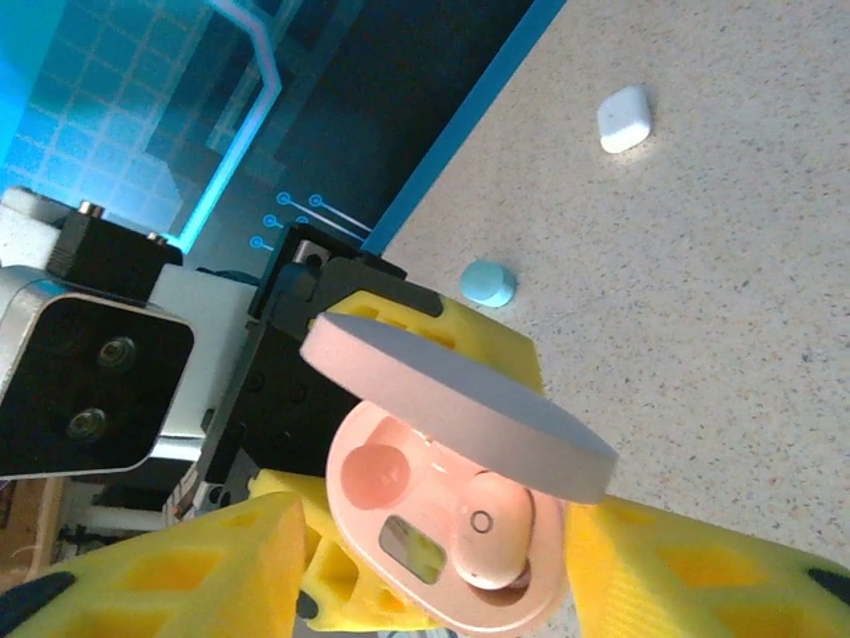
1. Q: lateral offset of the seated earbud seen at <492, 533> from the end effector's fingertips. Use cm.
Should be 1 centimeter right.
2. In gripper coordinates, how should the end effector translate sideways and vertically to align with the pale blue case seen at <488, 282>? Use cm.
Shift 6 centimeters right and 11 centimeters down.
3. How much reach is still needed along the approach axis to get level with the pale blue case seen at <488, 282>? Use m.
Around 0.40 meters to go.
